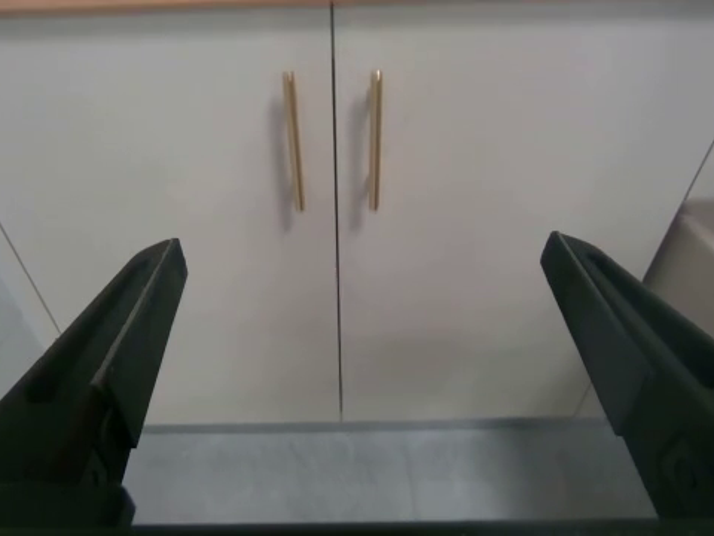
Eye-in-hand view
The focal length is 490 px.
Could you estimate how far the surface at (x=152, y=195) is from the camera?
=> It's 54 cm away.
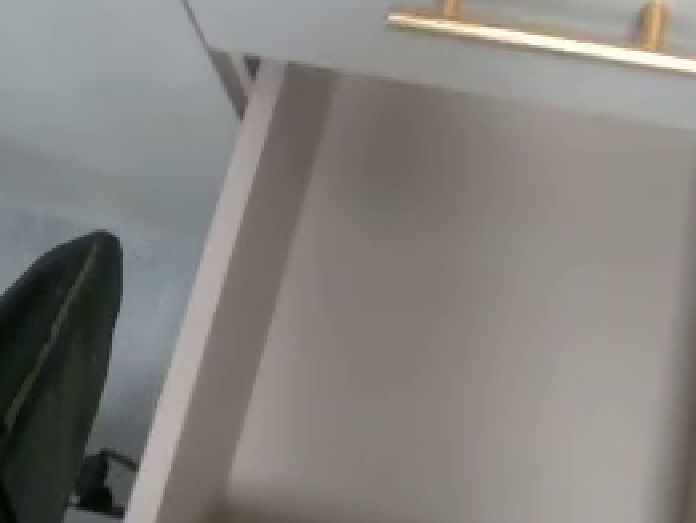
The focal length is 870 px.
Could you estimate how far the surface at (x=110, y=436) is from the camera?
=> It's 106 cm away.
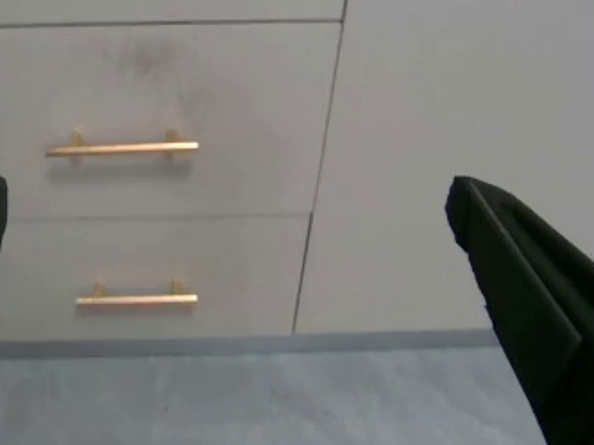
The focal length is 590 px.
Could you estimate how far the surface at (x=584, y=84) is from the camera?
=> It's 67 cm away.
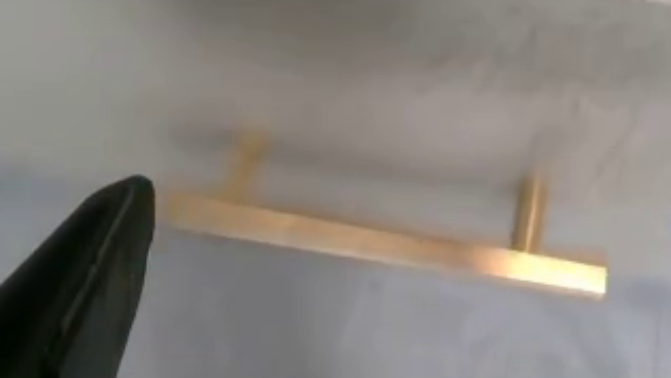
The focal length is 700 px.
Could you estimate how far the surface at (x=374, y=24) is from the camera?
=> It's 16 cm away.
